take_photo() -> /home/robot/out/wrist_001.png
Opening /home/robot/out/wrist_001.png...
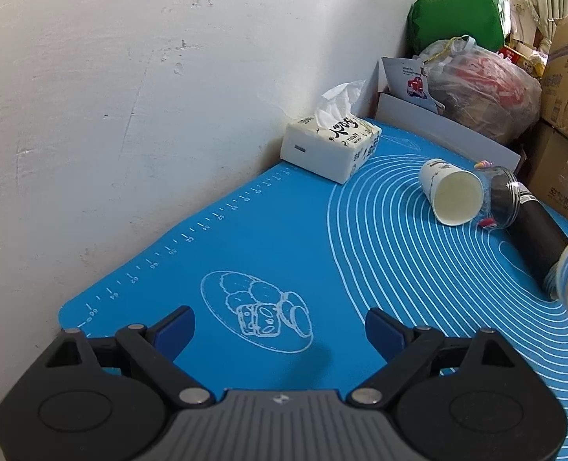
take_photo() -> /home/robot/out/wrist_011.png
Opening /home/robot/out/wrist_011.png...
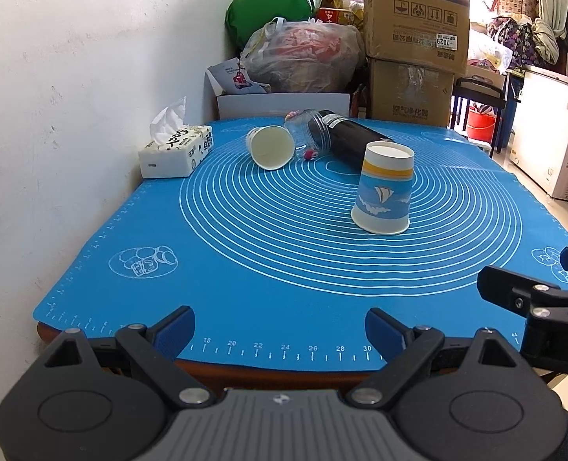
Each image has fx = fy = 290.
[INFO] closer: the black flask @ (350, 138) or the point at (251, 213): point at (251, 213)
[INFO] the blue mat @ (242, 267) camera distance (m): 0.269
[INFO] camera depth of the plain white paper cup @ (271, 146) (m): 0.435
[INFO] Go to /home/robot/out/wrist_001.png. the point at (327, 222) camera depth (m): 0.276
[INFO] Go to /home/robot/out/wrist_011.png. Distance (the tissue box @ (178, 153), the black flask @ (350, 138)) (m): 0.262
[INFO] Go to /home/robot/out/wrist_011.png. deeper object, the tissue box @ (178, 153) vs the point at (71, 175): tissue box @ (178, 153)
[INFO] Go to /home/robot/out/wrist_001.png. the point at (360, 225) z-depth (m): 0.282
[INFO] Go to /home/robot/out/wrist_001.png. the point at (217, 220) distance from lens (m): 0.255
